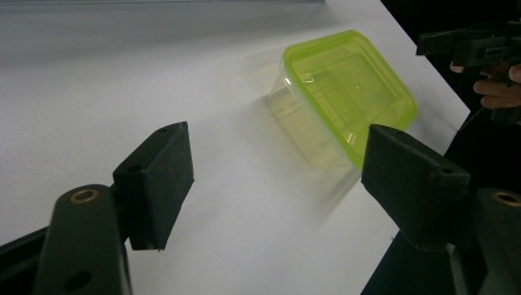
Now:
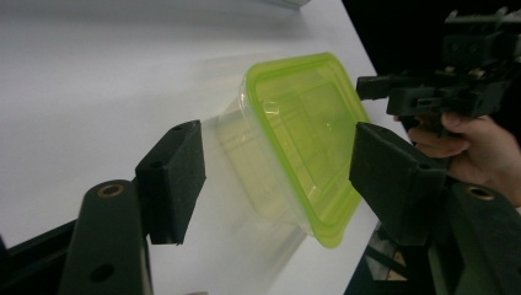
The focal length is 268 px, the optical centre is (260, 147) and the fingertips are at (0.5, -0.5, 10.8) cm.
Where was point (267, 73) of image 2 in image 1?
[299, 51]
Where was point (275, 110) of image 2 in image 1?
[310, 79]
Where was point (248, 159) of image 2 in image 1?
[296, 125]
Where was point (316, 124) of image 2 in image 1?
[352, 94]
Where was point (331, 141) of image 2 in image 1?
[368, 109]
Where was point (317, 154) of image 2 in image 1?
[357, 119]
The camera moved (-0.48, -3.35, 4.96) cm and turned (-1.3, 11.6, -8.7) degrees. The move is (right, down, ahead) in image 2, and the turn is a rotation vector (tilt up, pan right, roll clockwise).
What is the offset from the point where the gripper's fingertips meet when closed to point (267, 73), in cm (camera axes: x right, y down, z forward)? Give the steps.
Same point in image 1: (299, 51)
Lens distortion: small
Without the rotation = (299, 51) rotated by (1.3, -11.6, 8.7) degrees = (259, 48)
Parallax in y = 48 − 73 = -25 px
Pixels from centre = 48 − 147 = -99 px
Depth = (focal length × move down − pixels from centre × move ahead) / parallax = (268 × (-3.35) − (-99) × 4.96) / (-25) = (-897.8 − (-491.04)) / (-25) = -406.76 / (-25) = 16.3 cm
Right of the camera = (x − centre x) × depth / focal length = (267 − 260) × 16.3 / 268 = 0.4 cm
Down from the camera = (y − centre y) × depth / focal length = (73 − 147) × 16.3 / 268 = -4.5 cm
From the fingertips = (right, down, depth) − fingertips = (0.4, -4.5, 16.3) − (0.5, -0.5, 10.8) = (-0.1, -4.0, 5.5) cm
Would closing now pinch that exact spot? no
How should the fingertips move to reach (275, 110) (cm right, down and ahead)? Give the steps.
Same point in image 1: (310, 79)
Lens distortion: small
Without the rotation = (310, 79) rotated by (1.3, -11.6, 8.7) degrees = (265, 78)
Parallax in y = 78 − 110 = -32 px
Pixels from centre = 78 − 147 = -69 px
Depth = (focal length × move down − pixels from centre × move ahead) / parallax = (268 × (-3.35) − (-69) × 4.96) / (-32) = (-897.8 − (-342.24)) / (-32) = -555.56 / (-32) = 17.4 cm
Right of the camera = (x − centre x) × depth / focal length = (275 − 260) × 17.4 / 268 = 1.0 cm
Down from the camera = (y − centre y) × depth / focal length = (110 − 147) × 17.4 / 268 = -2.4 cm
From the fingertips = (right, down, depth) − fingertips = (1.0, -2.4, 17.4) − (0.5, -0.5, 10.8) = (0.5, -1.9, 6.6) cm
Would closing now pinch that exact spot? no
